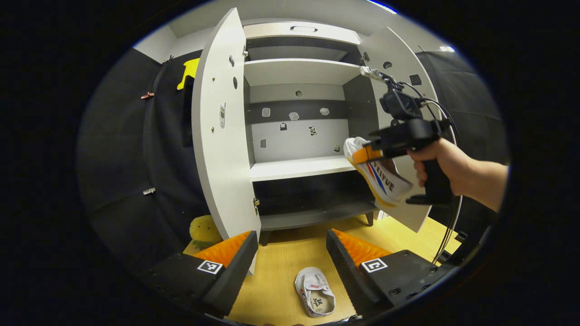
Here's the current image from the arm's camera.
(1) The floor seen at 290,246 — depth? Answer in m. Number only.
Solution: 0.47
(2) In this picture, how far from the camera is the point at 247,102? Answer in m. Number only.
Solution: 0.55
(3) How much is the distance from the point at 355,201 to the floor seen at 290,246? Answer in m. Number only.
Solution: 0.33
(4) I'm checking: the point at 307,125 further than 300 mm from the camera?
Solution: Yes.
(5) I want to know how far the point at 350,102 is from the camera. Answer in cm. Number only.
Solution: 60
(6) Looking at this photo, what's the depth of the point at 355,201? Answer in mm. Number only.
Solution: 542
